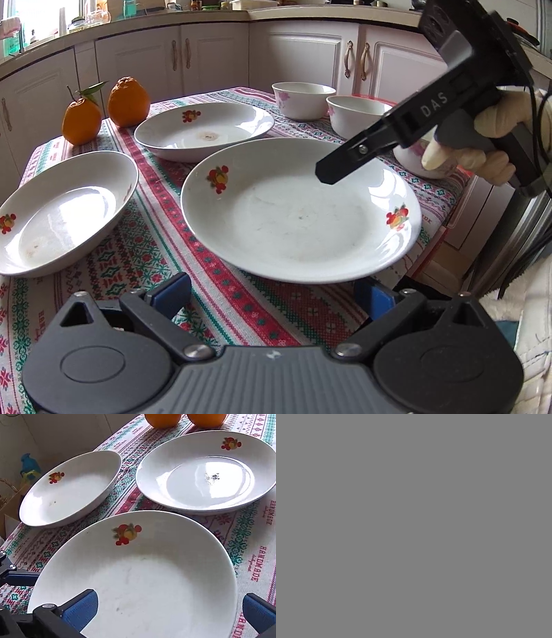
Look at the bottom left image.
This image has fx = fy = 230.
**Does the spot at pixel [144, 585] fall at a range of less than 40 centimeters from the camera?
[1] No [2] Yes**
[2]

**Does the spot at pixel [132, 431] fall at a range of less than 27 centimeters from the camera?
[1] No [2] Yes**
[1]

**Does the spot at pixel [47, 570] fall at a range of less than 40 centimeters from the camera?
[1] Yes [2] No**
[1]

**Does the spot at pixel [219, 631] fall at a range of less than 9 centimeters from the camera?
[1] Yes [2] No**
[2]

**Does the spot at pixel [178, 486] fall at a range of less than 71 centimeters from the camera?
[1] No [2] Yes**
[2]

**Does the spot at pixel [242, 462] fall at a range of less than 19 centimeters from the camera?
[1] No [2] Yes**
[1]

